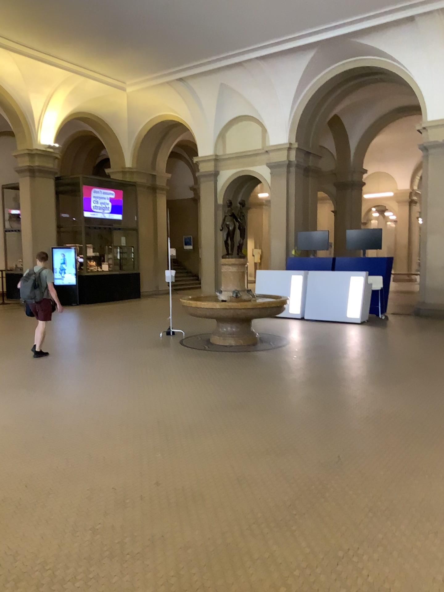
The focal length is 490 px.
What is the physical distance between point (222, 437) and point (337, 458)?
0.98 m

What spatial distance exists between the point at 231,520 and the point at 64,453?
160 centimetres

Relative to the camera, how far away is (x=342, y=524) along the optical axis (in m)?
2.84

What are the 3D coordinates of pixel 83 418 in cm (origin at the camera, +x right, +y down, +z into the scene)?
(-129, 121, 459)

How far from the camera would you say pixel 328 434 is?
13.7 feet

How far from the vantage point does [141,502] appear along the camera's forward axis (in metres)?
3.12

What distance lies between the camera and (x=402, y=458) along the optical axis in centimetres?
371

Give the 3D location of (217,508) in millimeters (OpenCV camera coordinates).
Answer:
(-23, 1353, 3029)

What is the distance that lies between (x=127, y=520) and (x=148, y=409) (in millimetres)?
1948

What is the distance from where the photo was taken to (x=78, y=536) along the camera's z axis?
2744 mm

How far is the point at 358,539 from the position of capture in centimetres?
270

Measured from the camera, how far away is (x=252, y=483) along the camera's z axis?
3.36 meters

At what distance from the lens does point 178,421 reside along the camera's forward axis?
4.54 meters

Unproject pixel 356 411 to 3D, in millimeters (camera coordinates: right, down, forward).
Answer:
(1294, 1170, 4703)

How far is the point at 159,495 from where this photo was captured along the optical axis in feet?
10.5
